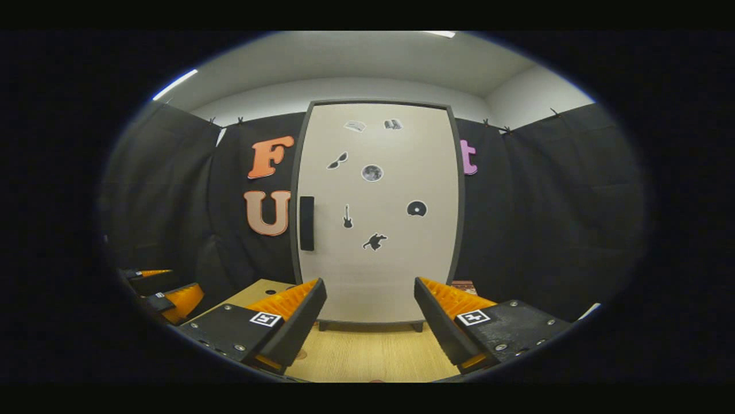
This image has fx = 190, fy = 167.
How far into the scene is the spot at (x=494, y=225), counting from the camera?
Approximately 84.5 centimeters.
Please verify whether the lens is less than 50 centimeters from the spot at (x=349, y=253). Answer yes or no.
Yes.
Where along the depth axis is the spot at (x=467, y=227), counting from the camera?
Roughly 85.3 centimeters.
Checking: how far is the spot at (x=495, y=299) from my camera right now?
The camera is 82.2 centimeters from the spot at (x=495, y=299).
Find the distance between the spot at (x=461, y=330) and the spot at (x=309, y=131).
Roughly 41.6 centimeters.
